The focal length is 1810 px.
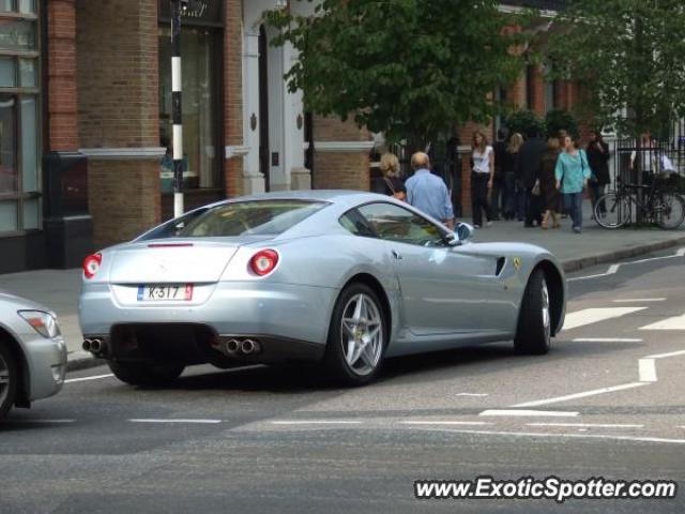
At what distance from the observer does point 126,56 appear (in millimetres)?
24078

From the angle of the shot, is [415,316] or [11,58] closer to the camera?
[415,316]

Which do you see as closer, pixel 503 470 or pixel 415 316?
pixel 503 470

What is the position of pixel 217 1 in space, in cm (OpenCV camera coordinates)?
(-185, -378, 2686)

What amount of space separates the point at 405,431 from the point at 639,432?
1203mm

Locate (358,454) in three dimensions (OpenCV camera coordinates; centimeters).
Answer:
(7, 94, 863)

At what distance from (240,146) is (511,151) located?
8.40 metres

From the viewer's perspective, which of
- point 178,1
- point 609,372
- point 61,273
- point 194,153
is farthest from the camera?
point 194,153

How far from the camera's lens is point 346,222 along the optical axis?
12117 mm

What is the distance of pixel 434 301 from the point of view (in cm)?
1252

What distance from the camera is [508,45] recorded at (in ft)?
77.2

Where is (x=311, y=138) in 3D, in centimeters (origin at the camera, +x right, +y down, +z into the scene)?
(-53, -206, 3158)

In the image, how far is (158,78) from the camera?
25.1 m

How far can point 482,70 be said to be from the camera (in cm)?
2316

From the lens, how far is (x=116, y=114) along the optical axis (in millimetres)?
24203

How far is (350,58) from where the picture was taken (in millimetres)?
23172

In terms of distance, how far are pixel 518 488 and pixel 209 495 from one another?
51.1 inches

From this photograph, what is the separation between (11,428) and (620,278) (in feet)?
44.1

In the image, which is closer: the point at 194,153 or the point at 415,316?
the point at 415,316

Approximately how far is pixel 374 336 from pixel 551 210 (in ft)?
65.7

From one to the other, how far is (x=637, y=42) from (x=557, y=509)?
25.3 metres

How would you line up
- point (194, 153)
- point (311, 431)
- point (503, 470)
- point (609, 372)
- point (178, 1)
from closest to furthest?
point (503, 470) < point (311, 431) < point (609, 372) < point (178, 1) < point (194, 153)

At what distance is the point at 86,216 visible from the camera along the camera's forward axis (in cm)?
2298
